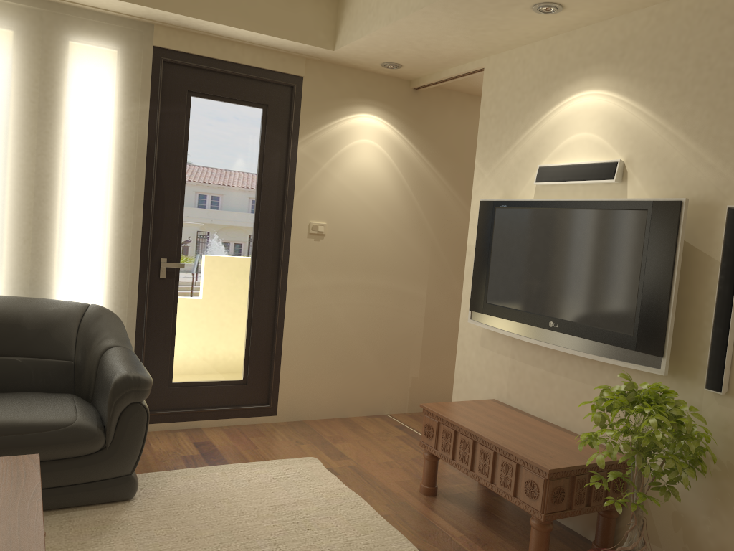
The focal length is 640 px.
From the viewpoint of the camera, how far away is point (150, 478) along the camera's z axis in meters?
3.45

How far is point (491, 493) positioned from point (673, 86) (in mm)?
2343

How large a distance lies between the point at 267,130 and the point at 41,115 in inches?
54.7

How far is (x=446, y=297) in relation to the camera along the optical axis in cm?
521

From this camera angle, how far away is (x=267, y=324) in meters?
4.53

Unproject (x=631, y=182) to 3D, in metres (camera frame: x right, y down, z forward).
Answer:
(1.26, -0.44, 3.04)

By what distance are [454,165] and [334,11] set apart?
1.57 metres

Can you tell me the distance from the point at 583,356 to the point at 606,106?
1256 mm

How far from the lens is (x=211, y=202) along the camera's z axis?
4.28 m

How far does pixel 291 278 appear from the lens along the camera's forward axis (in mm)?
4550

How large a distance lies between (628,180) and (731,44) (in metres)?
0.70

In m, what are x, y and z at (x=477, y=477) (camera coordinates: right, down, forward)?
(0.55, 1.00, 3.14)

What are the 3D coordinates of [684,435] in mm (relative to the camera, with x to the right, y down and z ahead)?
(1231, 622, 2467)

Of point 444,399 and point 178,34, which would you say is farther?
point 444,399

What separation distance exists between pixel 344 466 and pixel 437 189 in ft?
7.58

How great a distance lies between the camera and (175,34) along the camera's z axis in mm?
3991

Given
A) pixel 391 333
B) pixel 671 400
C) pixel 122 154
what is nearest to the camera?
pixel 671 400

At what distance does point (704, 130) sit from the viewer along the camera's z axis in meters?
2.72

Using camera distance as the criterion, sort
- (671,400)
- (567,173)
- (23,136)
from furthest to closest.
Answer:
(23,136), (567,173), (671,400)

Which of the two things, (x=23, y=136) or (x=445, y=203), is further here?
(x=445, y=203)

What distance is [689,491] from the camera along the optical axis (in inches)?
107

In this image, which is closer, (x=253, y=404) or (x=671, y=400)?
(x=671, y=400)

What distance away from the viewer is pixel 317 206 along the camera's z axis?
4.59 meters
